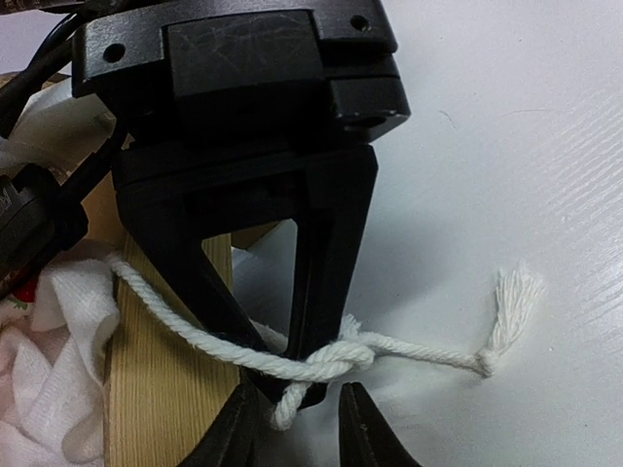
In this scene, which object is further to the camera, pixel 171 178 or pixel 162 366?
pixel 162 366

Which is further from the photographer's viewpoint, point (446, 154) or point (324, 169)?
point (446, 154)

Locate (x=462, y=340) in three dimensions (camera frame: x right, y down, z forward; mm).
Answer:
(61, 43, 111)

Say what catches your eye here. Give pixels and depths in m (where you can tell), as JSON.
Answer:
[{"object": "plywood rail", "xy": [164, 389], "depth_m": 0.090}, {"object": "white tabletop", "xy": [507, 147], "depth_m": 0.122}, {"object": "knotted white cord", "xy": [409, 352]}]

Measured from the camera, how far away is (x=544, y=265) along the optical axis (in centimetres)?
9.8

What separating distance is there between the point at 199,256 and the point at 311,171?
0.034 meters

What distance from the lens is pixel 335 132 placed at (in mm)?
70

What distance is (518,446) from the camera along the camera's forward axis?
0.262ft

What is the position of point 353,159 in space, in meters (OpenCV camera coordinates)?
(0.013, -0.017, 0.080)

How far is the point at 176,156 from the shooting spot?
2.76 inches

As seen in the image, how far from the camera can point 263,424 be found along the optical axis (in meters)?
0.167

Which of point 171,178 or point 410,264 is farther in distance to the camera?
point 410,264

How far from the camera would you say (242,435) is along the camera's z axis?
0.222 ft

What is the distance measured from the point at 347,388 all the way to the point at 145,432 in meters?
0.061

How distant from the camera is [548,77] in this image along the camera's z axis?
11.3 cm

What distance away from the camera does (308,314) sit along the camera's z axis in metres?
0.092

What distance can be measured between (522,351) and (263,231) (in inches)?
6.78

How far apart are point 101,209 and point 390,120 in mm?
156
